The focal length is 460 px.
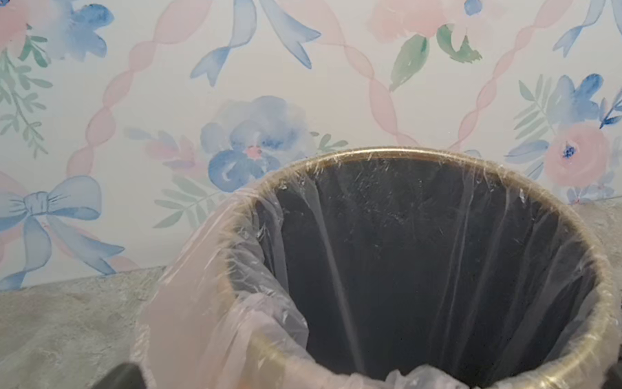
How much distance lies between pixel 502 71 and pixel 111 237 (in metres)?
0.613

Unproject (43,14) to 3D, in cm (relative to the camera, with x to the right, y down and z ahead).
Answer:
(-29.6, -19.4, 55.0)

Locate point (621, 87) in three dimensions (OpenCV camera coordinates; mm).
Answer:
(553, -174, 731)

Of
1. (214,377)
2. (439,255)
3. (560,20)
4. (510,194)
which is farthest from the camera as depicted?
(560,20)

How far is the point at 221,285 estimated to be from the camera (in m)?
0.235

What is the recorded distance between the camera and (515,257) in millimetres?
314

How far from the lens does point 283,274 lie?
1.085 ft

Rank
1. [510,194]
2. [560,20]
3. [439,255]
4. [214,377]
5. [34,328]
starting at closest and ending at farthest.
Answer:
[214,377]
[510,194]
[439,255]
[34,328]
[560,20]

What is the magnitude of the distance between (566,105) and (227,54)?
22.16 inches

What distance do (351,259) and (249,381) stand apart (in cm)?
17.4

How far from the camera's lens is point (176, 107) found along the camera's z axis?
2.046 feet

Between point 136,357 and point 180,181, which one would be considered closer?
point 136,357

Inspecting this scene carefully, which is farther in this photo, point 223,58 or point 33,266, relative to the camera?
point 33,266

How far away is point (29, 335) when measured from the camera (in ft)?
1.975

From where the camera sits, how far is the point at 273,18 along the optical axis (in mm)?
589

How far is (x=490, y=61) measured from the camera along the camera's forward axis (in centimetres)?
67.0

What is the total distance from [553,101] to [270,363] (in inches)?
27.81

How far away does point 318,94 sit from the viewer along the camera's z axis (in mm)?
647

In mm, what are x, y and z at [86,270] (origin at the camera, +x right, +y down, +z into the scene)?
(-296, 89, 707)

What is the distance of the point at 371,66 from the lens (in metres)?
0.641

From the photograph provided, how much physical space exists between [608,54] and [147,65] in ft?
2.349

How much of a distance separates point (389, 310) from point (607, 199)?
636 mm

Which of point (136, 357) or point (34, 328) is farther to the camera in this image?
point (34, 328)
